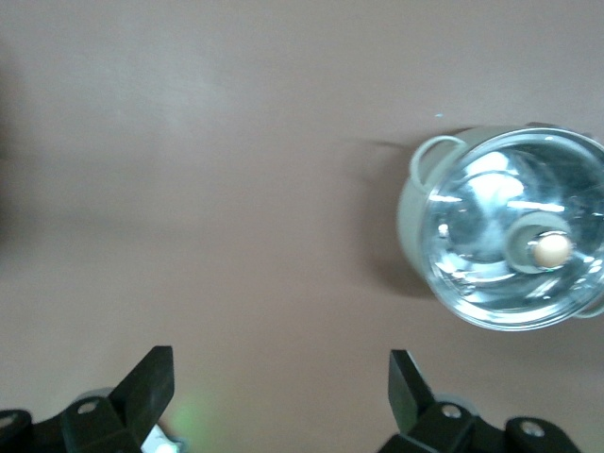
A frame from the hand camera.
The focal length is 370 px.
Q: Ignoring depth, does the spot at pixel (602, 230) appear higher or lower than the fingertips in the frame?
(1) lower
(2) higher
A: (2) higher
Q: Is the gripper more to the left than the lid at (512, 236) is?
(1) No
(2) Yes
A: (2) Yes
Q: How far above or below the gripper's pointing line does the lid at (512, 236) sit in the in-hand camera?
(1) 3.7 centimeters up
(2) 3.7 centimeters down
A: (1) 3.7 centimeters up
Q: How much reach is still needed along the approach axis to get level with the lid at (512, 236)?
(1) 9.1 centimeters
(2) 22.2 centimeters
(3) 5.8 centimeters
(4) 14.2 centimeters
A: (2) 22.2 centimeters
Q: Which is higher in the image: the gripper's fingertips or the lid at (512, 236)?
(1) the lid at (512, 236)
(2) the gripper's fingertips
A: (1) the lid at (512, 236)
